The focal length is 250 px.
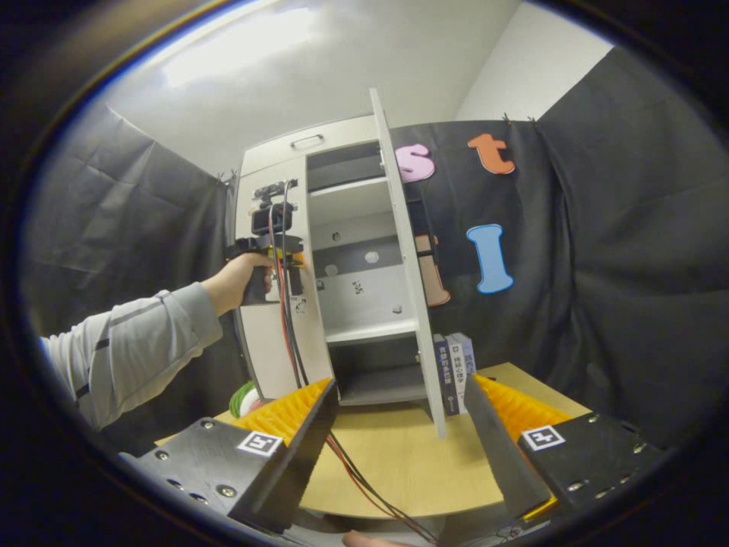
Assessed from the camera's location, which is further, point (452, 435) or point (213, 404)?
point (213, 404)

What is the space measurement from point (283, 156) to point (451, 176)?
667 mm

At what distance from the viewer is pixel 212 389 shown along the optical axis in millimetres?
828

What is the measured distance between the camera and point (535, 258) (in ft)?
2.571

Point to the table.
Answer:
(396, 471)

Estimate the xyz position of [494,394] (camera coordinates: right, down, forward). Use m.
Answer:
(0.069, 0.076, 0.104)

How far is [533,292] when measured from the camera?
0.786 meters

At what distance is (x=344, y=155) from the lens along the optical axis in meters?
0.689

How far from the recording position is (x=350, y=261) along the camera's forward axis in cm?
88.5

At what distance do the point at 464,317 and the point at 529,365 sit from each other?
40.3 centimetres

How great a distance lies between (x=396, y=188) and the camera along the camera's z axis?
0.351 metres

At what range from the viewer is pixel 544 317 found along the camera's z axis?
0.776m

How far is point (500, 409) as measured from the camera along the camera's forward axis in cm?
9.0

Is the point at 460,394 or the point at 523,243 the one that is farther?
the point at 523,243

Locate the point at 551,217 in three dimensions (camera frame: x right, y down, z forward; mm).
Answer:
(752, -271, 755)

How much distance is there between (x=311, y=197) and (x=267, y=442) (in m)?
0.704

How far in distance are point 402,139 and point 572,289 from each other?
1110 millimetres

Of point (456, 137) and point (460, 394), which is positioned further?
point (456, 137)
